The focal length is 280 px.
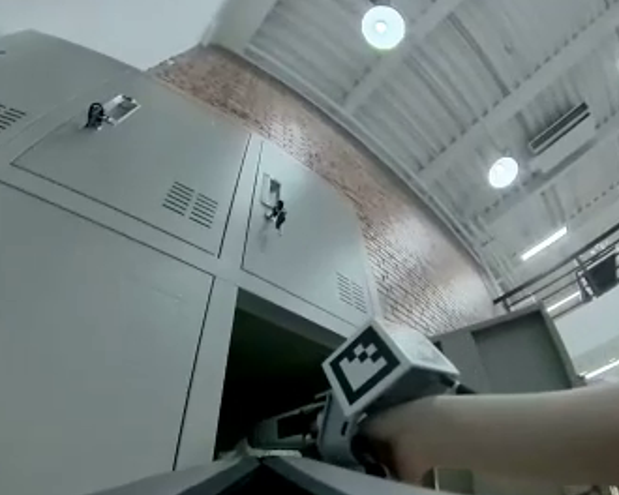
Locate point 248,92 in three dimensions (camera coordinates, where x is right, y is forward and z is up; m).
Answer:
(-0.466, 2.325, 1.338)

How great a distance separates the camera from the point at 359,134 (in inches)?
157.59

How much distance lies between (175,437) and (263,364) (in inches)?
10.00

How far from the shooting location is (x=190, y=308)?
24.6cm

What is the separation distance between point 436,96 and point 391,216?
8.666ft

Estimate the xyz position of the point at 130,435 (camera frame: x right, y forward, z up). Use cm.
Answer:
(-12.1, 14.1, -12.8)

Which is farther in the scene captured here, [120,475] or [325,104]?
[325,104]

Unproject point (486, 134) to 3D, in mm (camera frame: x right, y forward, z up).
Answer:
(2751, 4223, 1812)

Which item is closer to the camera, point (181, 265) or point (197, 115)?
point (181, 265)

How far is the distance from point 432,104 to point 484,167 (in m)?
1.40

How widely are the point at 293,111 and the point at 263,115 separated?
0.73 metres

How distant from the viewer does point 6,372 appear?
107mm

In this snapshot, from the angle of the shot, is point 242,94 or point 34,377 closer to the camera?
point 34,377

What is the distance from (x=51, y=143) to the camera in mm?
252

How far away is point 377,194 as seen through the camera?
8.976 ft

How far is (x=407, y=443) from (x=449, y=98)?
16.023 ft

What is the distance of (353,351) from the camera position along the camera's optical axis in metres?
0.23

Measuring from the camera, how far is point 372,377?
0.654 ft

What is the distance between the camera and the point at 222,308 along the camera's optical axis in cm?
27.3

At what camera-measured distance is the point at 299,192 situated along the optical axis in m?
0.58

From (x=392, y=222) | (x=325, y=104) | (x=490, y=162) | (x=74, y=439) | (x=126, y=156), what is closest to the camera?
(x=74, y=439)

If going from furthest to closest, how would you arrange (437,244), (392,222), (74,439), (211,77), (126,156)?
1. (437,244)
2. (392,222)
3. (211,77)
4. (126,156)
5. (74,439)

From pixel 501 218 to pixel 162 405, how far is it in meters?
6.10
